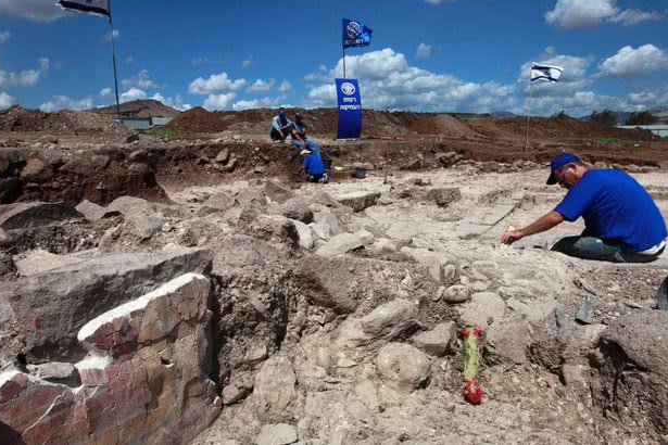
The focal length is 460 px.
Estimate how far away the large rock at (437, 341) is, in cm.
307.4
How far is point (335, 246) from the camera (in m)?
3.670
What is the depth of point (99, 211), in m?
4.119
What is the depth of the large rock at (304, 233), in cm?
387.5
